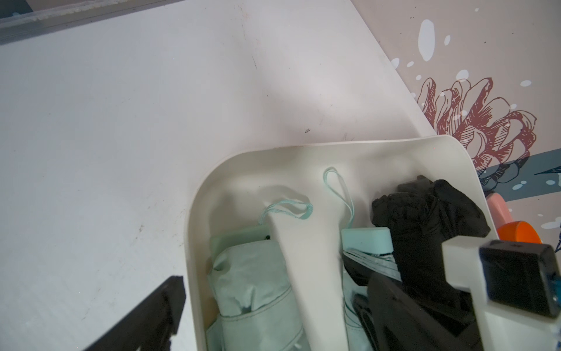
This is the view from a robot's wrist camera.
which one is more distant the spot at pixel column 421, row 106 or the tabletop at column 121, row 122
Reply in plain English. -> Comparing the spot at pixel column 421, row 106 with the tabletop at column 121, row 122, the object at greater depth is the spot at pixel column 421, row 106.
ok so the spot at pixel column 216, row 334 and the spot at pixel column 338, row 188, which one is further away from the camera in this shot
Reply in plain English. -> Given the spot at pixel column 216, row 334 and the spot at pixel column 338, row 188, the farther one from the lens is the spot at pixel column 338, row 188.
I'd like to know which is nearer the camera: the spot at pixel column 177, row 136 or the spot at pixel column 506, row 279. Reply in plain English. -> Of the spot at pixel column 177, row 136 and the spot at pixel column 506, row 279, the shallower in depth is the spot at pixel column 506, row 279.
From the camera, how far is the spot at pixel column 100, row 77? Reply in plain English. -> Relative to the camera, the spot at pixel column 100, row 77 sits at a depth of 7.0 inches.
